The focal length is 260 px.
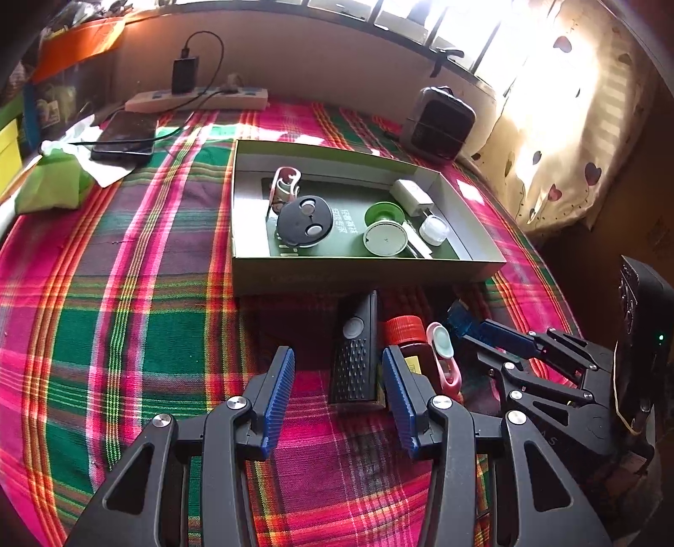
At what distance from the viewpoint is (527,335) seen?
0.523 ft

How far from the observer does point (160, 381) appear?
107 millimetres

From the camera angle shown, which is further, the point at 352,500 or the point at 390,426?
the point at 390,426

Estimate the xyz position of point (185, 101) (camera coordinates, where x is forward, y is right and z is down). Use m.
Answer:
(0.282, -0.239, -0.294)

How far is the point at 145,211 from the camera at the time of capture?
0.165 m

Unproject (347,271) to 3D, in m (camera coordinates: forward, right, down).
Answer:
(0.155, 0.007, -0.009)

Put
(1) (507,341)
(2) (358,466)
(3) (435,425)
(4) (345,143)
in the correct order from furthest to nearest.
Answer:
(4) (345,143) > (1) (507,341) > (2) (358,466) > (3) (435,425)

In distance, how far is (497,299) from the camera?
0.234 m

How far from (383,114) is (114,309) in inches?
24.29

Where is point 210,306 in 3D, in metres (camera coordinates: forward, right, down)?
(0.141, -0.075, 0.012)

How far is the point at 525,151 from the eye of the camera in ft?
1.481

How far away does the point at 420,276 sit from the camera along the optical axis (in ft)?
0.609

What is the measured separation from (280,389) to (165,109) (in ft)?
1.469

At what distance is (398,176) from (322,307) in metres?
0.198

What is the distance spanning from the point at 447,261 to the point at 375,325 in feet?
0.274

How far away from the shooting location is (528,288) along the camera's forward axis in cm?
27.5

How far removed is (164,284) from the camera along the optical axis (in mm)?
138

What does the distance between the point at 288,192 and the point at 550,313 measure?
1.175ft

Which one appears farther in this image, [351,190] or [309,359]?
[351,190]

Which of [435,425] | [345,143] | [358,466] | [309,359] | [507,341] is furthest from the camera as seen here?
[345,143]

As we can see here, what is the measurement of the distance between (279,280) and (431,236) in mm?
162

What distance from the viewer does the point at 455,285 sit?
221 mm

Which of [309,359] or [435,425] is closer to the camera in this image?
[435,425]
